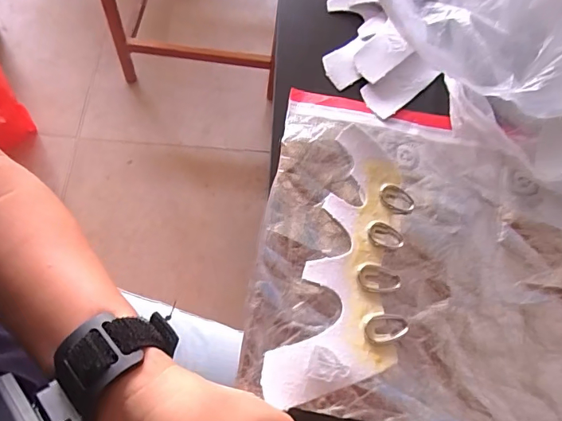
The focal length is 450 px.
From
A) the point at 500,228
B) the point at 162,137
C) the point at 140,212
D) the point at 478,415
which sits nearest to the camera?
the point at 478,415

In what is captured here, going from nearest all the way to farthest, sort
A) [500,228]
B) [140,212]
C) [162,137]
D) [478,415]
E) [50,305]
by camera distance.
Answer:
[50,305]
[478,415]
[500,228]
[140,212]
[162,137]

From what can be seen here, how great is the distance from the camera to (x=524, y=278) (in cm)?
35.4

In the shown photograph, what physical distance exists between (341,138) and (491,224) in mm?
135

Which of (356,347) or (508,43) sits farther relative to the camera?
(508,43)

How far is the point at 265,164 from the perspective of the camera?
3.956ft

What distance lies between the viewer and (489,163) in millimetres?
393

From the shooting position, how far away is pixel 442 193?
371mm

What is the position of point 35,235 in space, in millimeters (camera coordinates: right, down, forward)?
(-139, 14, 249)

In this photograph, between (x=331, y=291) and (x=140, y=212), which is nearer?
(x=331, y=291)

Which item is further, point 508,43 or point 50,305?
point 508,43

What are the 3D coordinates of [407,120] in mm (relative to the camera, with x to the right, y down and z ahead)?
(109, -77, 397)

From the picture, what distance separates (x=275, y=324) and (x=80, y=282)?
13.6cm

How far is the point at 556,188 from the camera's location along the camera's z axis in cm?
35.5

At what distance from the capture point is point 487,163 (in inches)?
15.48

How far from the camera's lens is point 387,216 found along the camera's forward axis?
35.6 centimetres

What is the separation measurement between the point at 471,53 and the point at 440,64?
0.074 feet

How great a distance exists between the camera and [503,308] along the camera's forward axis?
342 mm

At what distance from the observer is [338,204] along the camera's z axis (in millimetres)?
356

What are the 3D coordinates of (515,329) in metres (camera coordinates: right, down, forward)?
(0.168, 0.086, 0.338)

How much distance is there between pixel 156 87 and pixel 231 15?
348 millimetres

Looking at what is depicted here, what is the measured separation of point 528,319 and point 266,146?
0.941m

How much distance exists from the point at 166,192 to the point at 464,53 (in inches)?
35.09
